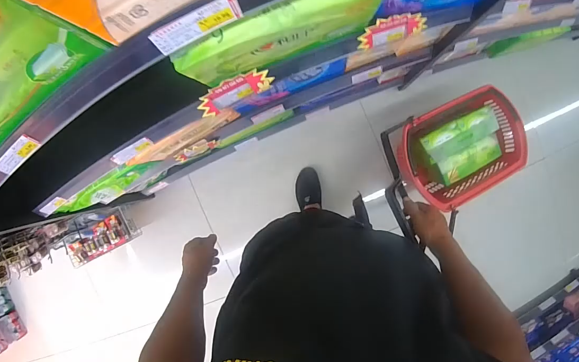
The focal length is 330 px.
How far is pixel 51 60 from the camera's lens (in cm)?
24.8

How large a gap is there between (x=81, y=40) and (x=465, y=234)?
165.5cm

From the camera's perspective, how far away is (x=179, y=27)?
0.304 m

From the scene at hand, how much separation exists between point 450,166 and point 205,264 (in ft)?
2.853

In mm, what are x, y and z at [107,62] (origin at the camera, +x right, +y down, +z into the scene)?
(-200, -134, 303)

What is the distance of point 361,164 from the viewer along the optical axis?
1.377m

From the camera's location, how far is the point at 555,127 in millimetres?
1314

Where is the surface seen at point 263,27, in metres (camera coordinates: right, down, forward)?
(-0.037, -0.202, 0.395)

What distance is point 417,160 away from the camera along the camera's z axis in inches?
44.72

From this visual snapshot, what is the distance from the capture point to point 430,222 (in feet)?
1.804

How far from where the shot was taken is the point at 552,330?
3.320 ft

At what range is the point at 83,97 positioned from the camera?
32.7 centimetres

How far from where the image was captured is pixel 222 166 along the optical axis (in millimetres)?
1328

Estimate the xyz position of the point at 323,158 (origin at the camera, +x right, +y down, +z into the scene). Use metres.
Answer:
(0.139, -0.091, 1.323)

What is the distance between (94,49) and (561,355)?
1.642m
